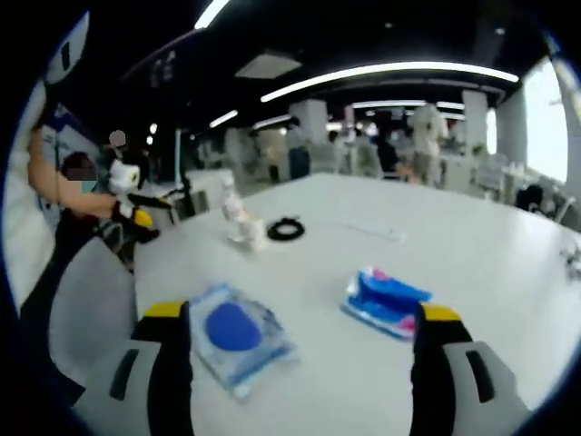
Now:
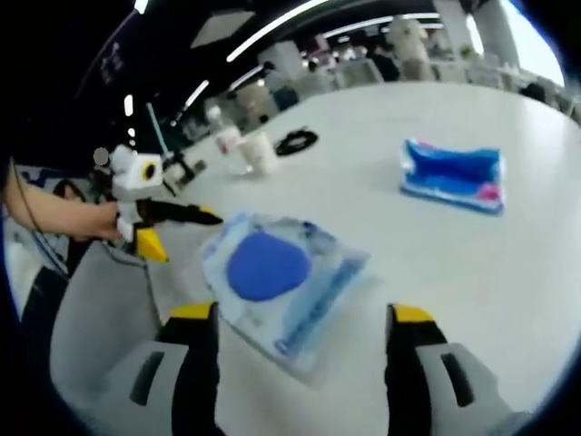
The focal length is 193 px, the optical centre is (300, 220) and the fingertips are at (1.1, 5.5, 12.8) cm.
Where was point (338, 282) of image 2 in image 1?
[275, 356]
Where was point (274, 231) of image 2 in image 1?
[245, 306]
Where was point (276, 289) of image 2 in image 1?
[236, 346]
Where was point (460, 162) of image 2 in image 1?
[394, 297]
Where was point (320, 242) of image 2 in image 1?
[271, 327]
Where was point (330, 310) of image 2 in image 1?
[265, 369]
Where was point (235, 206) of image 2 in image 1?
[223, 273]
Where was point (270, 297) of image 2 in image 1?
[231, 349]
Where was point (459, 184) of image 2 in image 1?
[389, 313]
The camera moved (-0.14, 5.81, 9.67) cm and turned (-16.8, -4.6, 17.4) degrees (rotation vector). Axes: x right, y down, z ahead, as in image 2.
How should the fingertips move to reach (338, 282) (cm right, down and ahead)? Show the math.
Match in image 1: (275, 356)
Lens distortion: too large to triangulate
Depth ≈ 13.5 cm
Right of the camera ≈ 2.8 cm
Down from the camera ≈ 4.5 cm
Offset = (right, down, depth) − fingertips = (2.8, 4.5, 13.5) − (1.1, 5.5, 12.8) = (1.7, -1.0, 0.7) cm
Between the fingers? maybe
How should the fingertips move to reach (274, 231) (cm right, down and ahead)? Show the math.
Match in image 1: (245, 306)
Lens distortion: too large to triangulate
Depth ≈ 23.1 cm
Right of the camera = (x − centre x) × depth ÷ focal length = (274 − 300) × 23.1 ÷ 193 = -3.1 cm
Down from the camera = (y − centre y) × depth ÷ focal length = (231 − 220) × 23.1 ÷ 193 = 1.3 cm
Offset = (right, down, depth) − fingertips = (-3.1, 1.3, 23.1) − (1.1, 5.5, 12.8) = (-4.2, -4.2, 10.3) cm
Between the fingers? no
